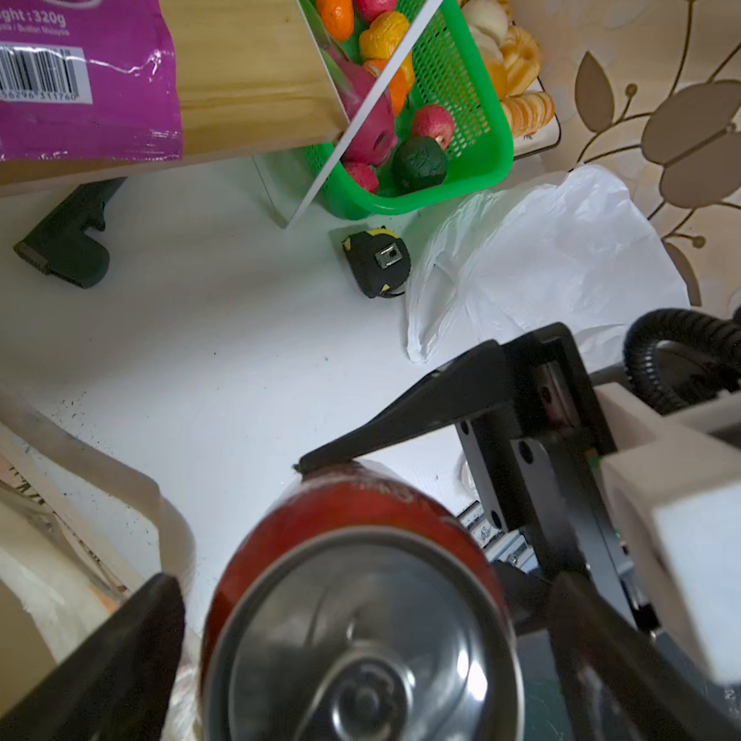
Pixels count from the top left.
Along the viewing direction, how far away is the wooden shelf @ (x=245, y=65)?
(A) 120 cm (B) 62 cm (C) 235 cm (D) 32 cm
D

Along the viewing direction, how far away is the tape measure?
(A) 169 cm (B) 91 cm (C) 49 cm (D) 313 cm
C

Along the viewing direction, how far away is the white plastic carrier?
(A) 93 cm (B) 45 cm (C) 31 cm (D) 65 cm
D

open gripper how much for the tape measure?
(A) 15 cm (B) 34 cm (C) 7 cm
C

